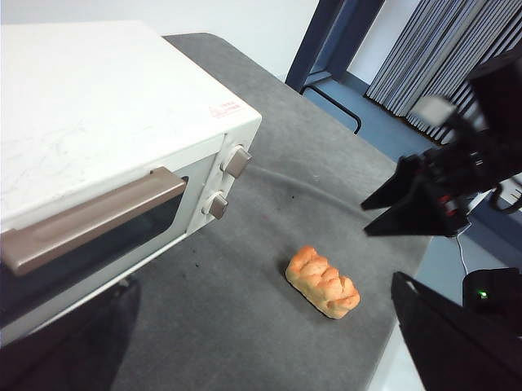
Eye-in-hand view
Input: Is nudging the oven located at (107, 122) to the right in the camera frame the way to close the gap between it and the gripper?
Output: yes
Input: If the photo were rotated 180 degrees, which side of the oven located at (107, 122) would the orange bread located at (322, 282) be on, left or right?
Output: left
Input: If a function returns true when its first argument is farther from the camera, does `check(the orange bread located at (322, 282), the oven located at (107, 122))` return true?
Output: yes
Input: With one ping from a sonar on the camera, would it pick up the echo off the orange bread located at (322, 282) before the one off the oven located at (107, 122)?
Output: no
